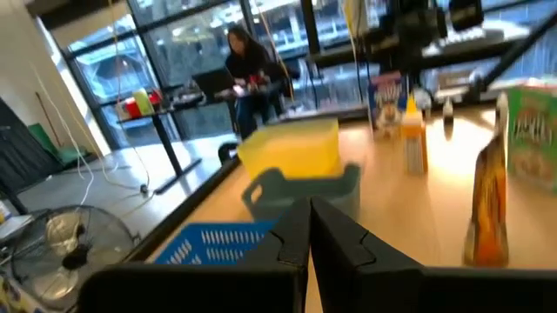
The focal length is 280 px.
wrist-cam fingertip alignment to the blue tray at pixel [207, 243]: 104 mm left, then 166 mm down
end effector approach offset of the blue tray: 200 mm
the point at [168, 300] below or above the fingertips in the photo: below
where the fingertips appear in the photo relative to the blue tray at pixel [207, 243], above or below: above
